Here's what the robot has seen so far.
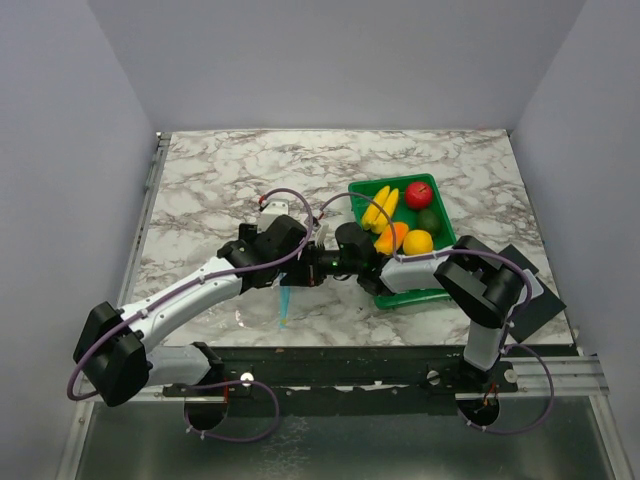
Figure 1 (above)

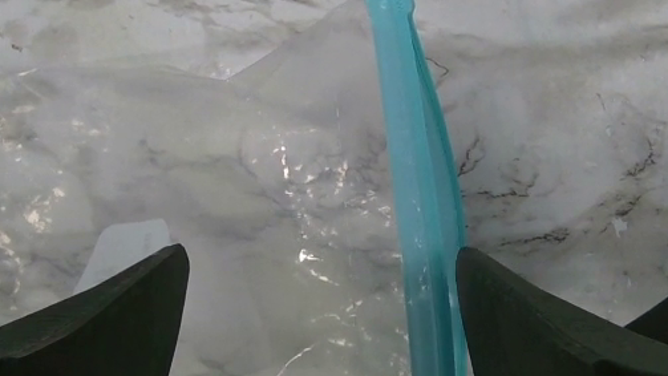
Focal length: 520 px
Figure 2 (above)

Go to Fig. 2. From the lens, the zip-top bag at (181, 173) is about twenty-seven centimetres away.
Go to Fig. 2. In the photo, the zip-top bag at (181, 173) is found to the left of the gripper.
